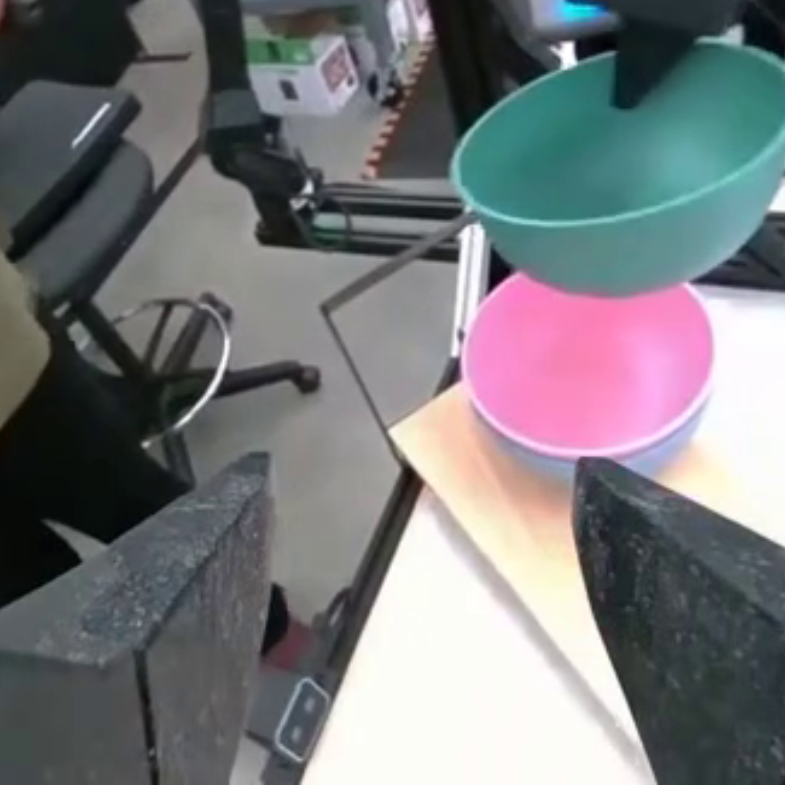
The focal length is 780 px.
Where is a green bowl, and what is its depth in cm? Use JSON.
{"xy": [617, 194], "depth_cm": 41.1}
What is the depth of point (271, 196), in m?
0.79
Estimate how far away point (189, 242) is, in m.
2.49
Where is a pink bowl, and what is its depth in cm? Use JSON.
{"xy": [583, 363], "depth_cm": 52.1}
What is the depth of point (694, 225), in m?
0.30
